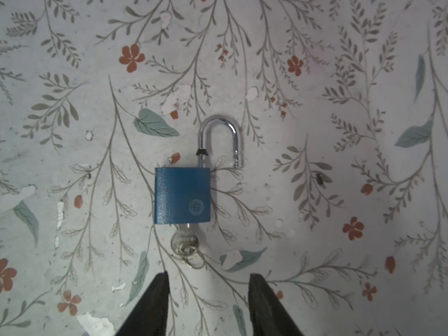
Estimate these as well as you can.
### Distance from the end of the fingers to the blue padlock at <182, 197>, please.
Something like 5.2 centimetres.

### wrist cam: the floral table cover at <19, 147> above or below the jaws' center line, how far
Around 4.1 centimetres up, I think.

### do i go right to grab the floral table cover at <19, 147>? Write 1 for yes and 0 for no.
0

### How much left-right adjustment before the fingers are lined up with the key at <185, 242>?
About 1.6 centimetres left, I think.

